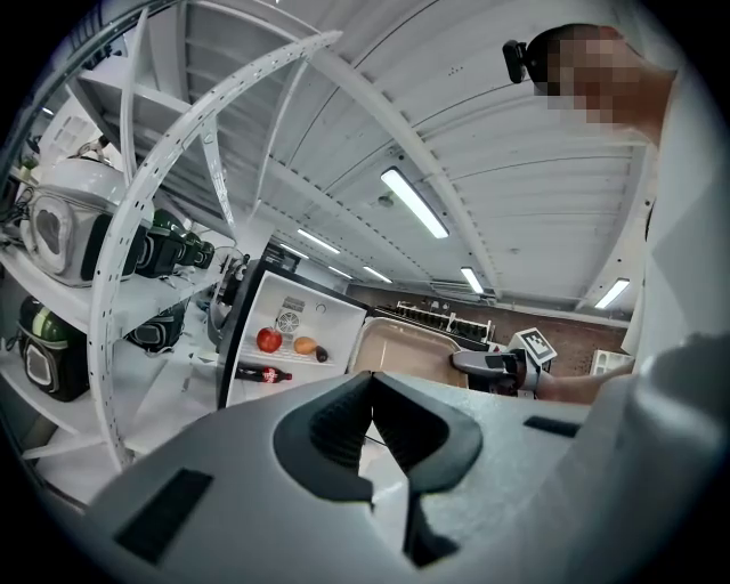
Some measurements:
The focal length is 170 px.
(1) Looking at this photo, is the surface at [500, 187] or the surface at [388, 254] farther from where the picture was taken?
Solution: surface at [388, 254]
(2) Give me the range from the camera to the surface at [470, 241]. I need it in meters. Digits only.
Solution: 2.28
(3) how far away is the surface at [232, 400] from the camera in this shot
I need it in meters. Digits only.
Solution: 0.38
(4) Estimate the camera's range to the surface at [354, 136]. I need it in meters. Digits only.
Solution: 1.51
